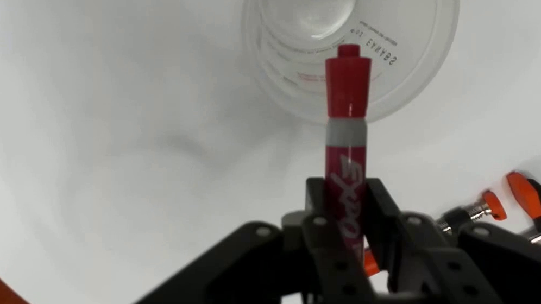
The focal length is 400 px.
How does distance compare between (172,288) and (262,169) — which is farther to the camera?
(262,169)

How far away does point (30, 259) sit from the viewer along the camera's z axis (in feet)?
1.164

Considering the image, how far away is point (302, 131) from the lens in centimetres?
31.9

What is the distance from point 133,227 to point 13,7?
7.42 inches

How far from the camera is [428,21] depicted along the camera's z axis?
0.600 feet

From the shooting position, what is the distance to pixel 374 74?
0.210 m

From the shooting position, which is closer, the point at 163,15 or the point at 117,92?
the point at 163,15

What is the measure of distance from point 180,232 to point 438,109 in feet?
0.796

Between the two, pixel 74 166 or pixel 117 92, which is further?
pixel 74 166

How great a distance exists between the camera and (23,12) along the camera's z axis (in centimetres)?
25.8

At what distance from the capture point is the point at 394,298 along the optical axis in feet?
0.309

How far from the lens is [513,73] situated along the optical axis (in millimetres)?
313

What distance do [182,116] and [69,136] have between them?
0.086 meters

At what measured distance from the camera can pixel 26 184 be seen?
0.317m

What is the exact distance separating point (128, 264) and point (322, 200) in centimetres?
28.1

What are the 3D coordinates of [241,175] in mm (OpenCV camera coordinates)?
(-24, 19, 333)

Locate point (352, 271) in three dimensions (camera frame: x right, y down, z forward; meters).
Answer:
(0.020, 0.029, 0.095)

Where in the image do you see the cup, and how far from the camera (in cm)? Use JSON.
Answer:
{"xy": [416, 45], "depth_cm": 18.9}
